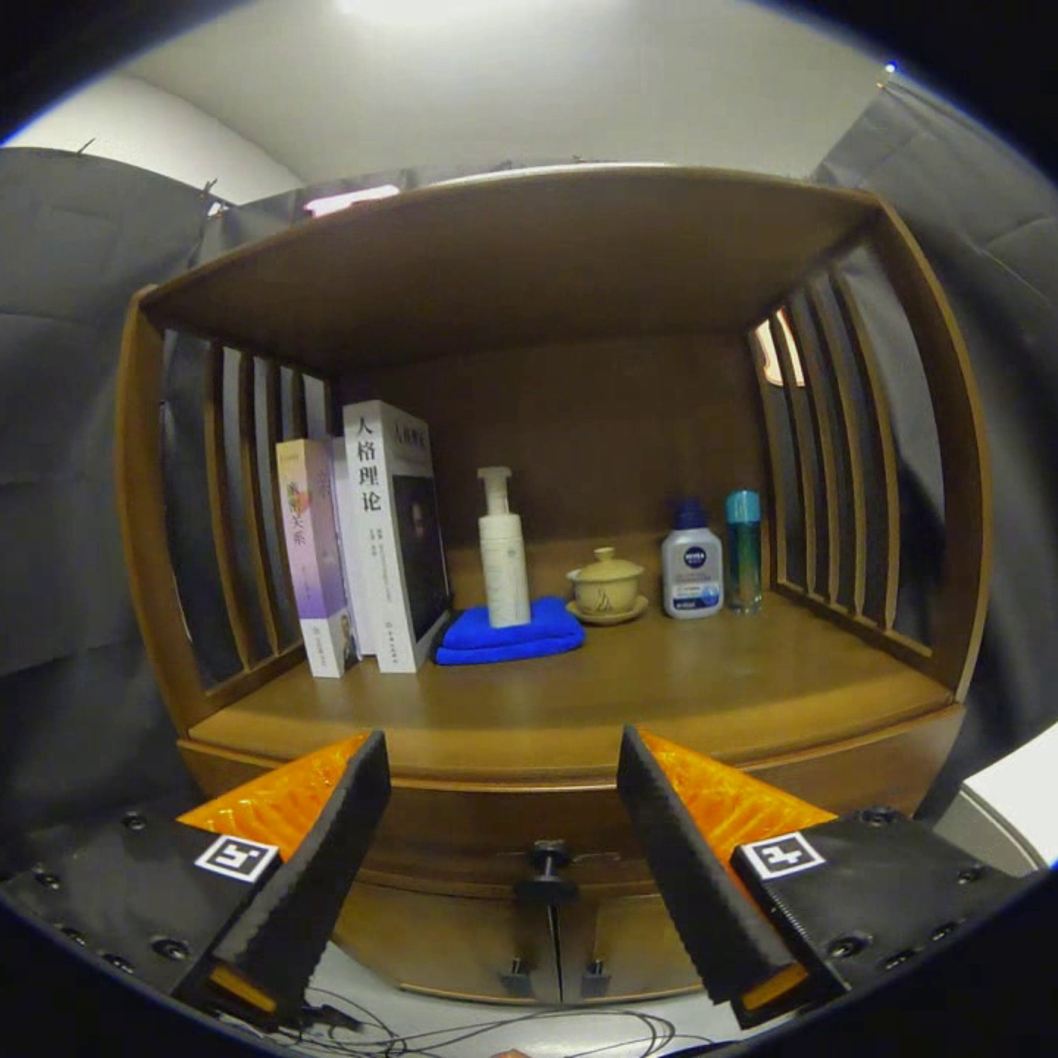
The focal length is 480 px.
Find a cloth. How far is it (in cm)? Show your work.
Location: (476, 644)
Edges: (441, 641), (578, 621)
Apparent size = √((578 - 441)² + (641 - 621)²) = 138 px
Physical size ≈ 12.5 cm
Depth = focal length · physical size / apparent size = 480 · 12.5 / 138 = 43.5 cm
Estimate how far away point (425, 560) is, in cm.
47.1
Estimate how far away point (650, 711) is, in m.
0.290
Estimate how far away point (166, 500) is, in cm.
83.1
